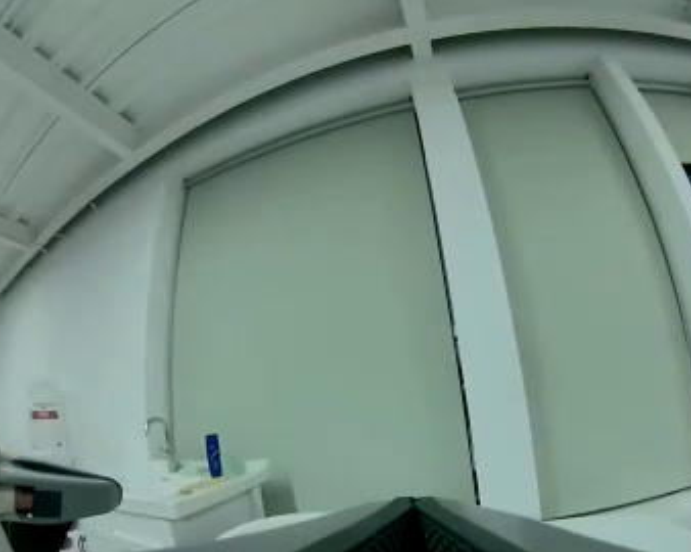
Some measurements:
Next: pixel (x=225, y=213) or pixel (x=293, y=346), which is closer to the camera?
Pixel (x=293, y=346).
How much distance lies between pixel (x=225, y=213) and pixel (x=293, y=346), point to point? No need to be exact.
939 millimetres.
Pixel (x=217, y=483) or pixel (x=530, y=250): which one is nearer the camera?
Pixel (x=217, y=483).
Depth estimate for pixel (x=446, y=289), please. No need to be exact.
1177 millimetres.
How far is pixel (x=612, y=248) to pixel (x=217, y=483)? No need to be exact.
1699 millimetres.
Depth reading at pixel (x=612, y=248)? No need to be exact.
951 millimetres.
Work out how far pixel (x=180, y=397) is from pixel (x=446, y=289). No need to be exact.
1473 millimetres.
